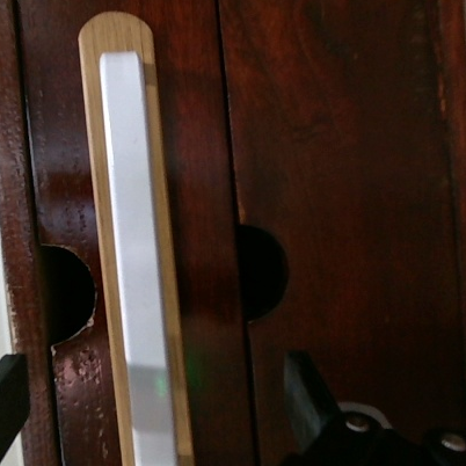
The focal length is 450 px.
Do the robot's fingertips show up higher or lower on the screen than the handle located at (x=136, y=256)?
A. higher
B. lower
B
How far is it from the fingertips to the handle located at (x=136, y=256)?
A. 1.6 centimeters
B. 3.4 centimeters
B
